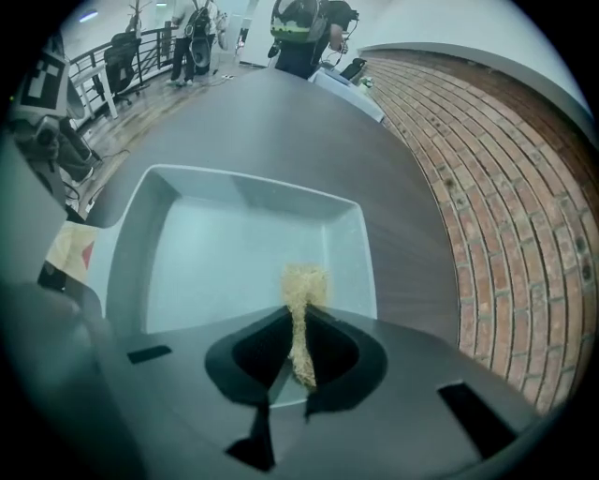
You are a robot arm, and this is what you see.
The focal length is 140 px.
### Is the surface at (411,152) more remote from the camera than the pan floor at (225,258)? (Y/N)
Y

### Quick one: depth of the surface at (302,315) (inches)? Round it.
4 in or so.

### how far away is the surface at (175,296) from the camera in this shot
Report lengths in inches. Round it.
Its depth is about 3 in.

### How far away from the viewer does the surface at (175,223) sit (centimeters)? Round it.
Roughly 10 cm from the viewpoint.

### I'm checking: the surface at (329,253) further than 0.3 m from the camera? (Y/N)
N

